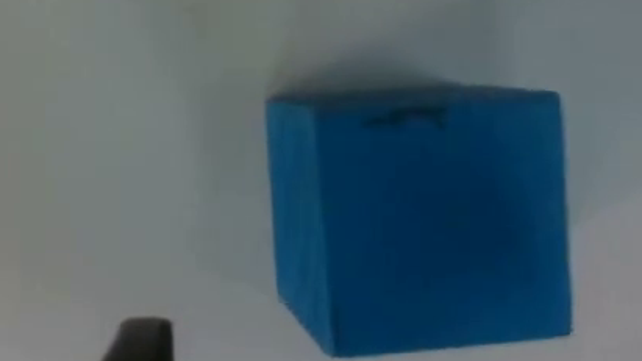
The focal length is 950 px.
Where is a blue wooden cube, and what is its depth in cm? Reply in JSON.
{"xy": [417, 218], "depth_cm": 18.6}
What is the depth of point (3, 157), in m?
0.223
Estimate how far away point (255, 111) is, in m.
0.230
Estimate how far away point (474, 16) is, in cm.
23.5
